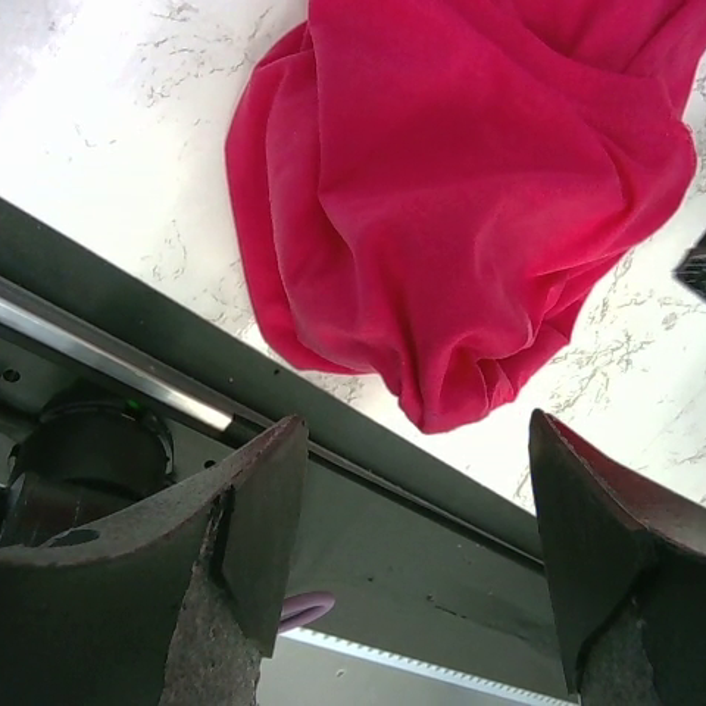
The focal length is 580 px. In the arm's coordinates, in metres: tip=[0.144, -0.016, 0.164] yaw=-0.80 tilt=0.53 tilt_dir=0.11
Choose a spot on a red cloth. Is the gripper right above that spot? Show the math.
Red cloth: pixel (447, 162)
Spot straight below the gripper: (360, 340)
Gap right in the image ≈ 0.049 m
Gap up in the image ≈ 0.050 m
Image right, in the arm's axes = (cos(yaw), sin(yaw)) = (cos(-0.80), sin(-0.80)) = (0.697, -0.717)
Image up, in the arm's axes = (-sin(yaw), cos(yaw)) = (0.717, 0.697)
Move = gap right * image right + gap up * image up = 0.049 * (0.697, -0.717) + 0.050 * (0.717, 0.697) = (0.070, 0.000) m
Goal = tip + move = (0.144, -0.016) + (0.070, 0.000) = (0.214, -0.016) m
Distance to move = sqrt(0.070^2 + 0.000^2) = 0.070 m
Lined up (within 0.02 m)? 0.070 >= 0.02, so no
